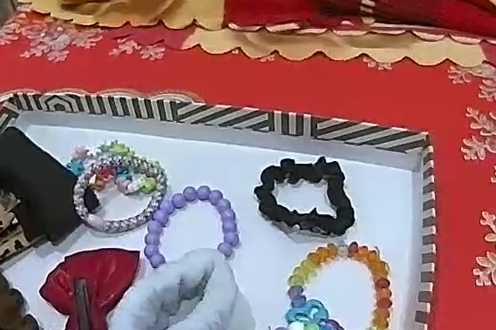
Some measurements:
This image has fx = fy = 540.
1. To set a sponge in the same half of the image as the black scrunchie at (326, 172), should the robot put it in the right or left half?
Options: left | right
right
2. In photo terms, if a rope tied to the black scrunchie is pulled rightwards, does the black scrunchie move toward the centre or away from the centre?
Options: toward the centre | away from the centre
away from the centre
